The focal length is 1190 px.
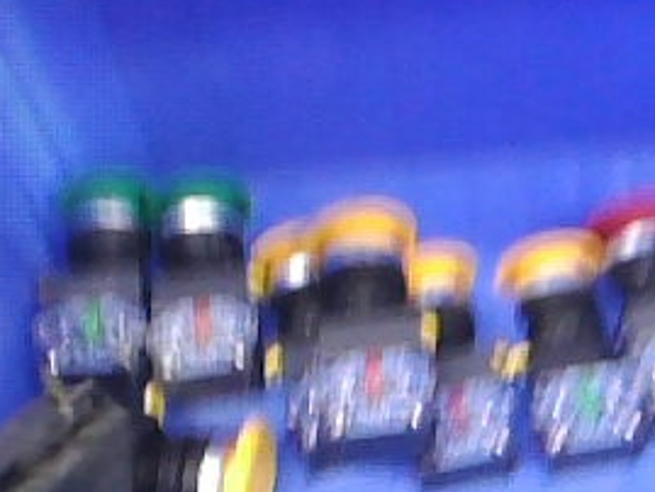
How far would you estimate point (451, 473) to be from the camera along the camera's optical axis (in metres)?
0.388

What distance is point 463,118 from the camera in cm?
44.8

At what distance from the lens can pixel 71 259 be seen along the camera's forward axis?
1.431 feet

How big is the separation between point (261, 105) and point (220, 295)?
7.2cm

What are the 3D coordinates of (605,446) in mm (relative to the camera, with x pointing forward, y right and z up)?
(382, 89, -65)

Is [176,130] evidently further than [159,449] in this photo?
Yes

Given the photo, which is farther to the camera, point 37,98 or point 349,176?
point 349,176

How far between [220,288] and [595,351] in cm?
13.0

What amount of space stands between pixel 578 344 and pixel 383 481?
8.0 centimetres

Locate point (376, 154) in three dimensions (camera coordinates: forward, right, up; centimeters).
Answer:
(46.4, 1.9, 3.6)

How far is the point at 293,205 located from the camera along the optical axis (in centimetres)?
47.0

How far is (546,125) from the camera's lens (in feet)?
1.484

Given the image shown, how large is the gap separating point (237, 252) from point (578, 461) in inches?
5.50

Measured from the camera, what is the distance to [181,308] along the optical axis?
41.7cm

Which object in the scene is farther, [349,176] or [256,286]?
[349,176]

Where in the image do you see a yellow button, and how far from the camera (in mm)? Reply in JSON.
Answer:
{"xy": [234, 476], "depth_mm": 379}

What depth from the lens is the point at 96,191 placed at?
0.443m

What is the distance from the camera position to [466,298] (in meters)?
0.412
